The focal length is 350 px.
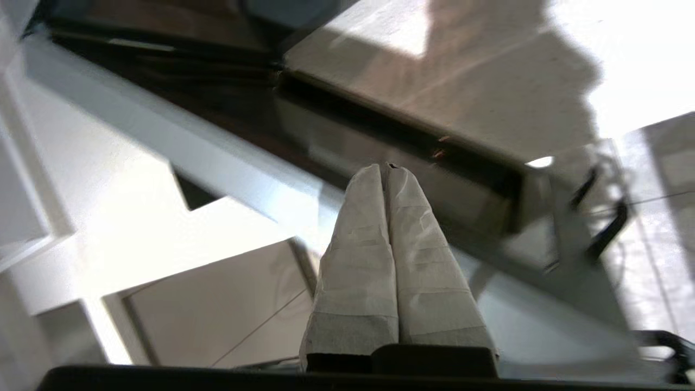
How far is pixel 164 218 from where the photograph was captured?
26.47 inches

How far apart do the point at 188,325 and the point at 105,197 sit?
20.54 inches

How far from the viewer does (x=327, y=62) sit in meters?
0.428

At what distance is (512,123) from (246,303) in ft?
3.872

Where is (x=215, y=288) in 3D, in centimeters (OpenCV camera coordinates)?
(-46.6, 31.7, 120.8)

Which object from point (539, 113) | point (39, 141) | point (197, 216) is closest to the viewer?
point (539, 113)

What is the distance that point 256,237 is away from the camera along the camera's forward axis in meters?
0.569

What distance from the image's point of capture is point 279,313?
4.578 feet

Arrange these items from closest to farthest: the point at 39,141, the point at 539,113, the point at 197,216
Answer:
the point at 539,113, the point at 197,216, the point at 39,141

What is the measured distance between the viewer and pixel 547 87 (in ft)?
1.108

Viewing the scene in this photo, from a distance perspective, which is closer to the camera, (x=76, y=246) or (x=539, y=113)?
(x=539, y=113)

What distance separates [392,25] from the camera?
1.255ft

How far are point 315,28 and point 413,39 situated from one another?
12.7cm

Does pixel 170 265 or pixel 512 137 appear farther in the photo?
pixel 170 265

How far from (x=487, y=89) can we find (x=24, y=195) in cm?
103.9

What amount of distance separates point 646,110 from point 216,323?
1.226 metres

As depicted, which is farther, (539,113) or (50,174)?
(50,174)

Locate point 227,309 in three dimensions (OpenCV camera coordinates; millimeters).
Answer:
(-429, 394, 1219)

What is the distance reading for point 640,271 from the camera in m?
1.004

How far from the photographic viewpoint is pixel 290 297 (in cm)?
147.0

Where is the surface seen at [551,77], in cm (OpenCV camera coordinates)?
(19.6, -11.6, 33.4)

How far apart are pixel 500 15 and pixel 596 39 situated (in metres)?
0.087

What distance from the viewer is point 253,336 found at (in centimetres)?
126.6
